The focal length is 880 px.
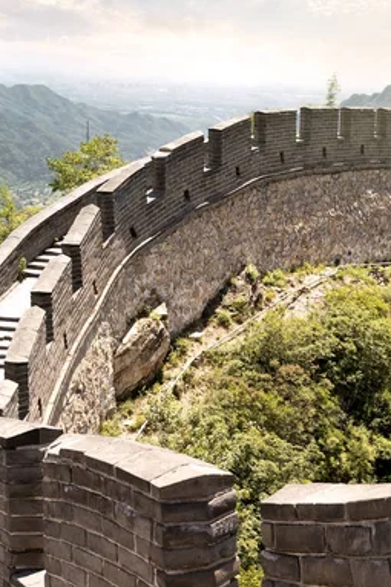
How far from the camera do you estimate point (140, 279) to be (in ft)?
38.2

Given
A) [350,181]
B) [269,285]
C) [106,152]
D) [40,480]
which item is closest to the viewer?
[40,480]

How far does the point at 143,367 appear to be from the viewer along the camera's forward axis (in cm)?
1127

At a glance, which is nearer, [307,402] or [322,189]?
[307,402]

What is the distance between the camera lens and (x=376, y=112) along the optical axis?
61.5ft

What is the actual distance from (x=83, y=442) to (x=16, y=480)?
90cm

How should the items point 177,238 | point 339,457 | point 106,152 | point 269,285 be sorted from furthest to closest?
point 106,152 > point 269,285 > point 177,238 > point 339,457

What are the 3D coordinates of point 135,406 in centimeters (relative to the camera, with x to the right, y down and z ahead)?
(-73, 139, 1087)

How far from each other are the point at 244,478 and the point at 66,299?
2541 millimetres

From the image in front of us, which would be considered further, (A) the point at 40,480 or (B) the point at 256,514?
(B) the point at 256,514

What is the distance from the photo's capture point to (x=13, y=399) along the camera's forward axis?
6.84 m

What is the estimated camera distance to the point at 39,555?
4.85m

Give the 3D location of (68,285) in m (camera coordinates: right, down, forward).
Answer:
(-1.28, -0.08, 8.90)

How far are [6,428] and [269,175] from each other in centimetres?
1100

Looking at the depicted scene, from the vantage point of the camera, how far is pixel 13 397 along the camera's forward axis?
6836 mm

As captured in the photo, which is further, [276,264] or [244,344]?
[276,264]

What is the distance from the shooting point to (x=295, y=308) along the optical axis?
1385cm

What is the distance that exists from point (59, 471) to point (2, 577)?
4.10ft

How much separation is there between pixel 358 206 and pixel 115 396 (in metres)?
8.97

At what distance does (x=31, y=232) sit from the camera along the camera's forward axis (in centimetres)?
1180

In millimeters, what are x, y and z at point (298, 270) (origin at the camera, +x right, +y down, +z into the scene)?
(1871, -420, 16016)

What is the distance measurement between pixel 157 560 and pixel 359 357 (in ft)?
28.3

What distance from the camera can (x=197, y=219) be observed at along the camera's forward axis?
13.1 meters
